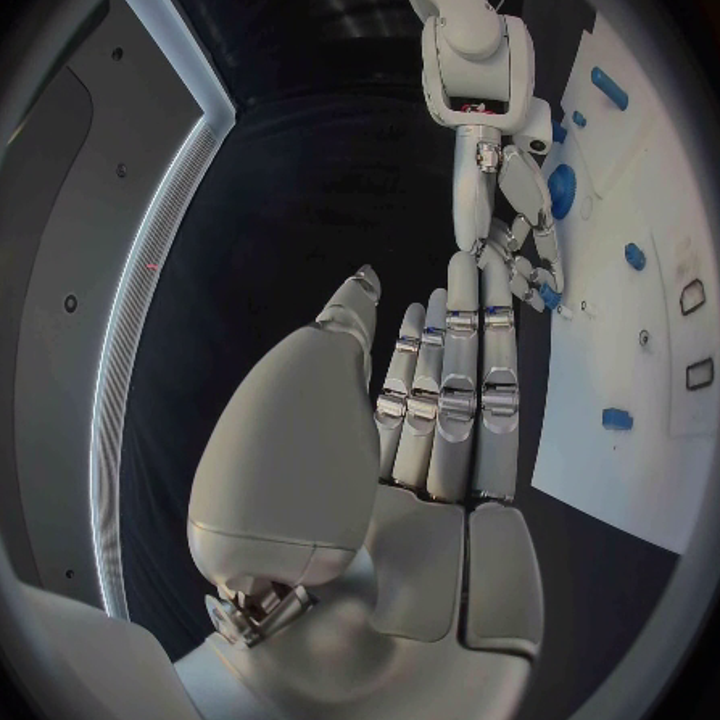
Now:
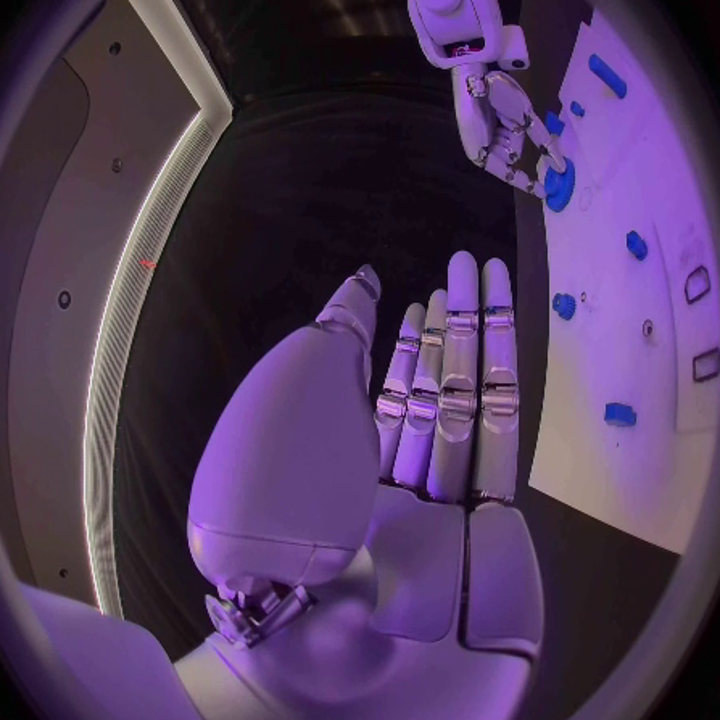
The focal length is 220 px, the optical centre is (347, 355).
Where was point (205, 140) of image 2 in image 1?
[208, 145]
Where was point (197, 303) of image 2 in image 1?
[201, 306]
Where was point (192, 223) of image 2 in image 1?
[196, 226]
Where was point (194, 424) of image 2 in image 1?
[198, 426]
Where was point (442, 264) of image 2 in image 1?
[442, 265]
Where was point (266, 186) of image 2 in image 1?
[270, 189]
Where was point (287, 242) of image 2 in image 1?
[291, 246]
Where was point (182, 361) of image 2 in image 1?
[187, 363]
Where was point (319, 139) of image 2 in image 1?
[322, 143]
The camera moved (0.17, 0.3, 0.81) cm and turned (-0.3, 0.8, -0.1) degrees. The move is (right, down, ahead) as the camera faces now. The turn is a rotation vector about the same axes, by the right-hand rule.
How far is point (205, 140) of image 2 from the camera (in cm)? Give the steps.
Same point in image 1: (208, 145)
Lens distortion: too large to triangulate
Estimated depth ≈ 93.5 cm
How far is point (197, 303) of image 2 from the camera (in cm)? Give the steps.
Same point in image 1: (201, 306)
Lens distortion: too large to triangulate
Estimated depth ≈ 75.9 cm
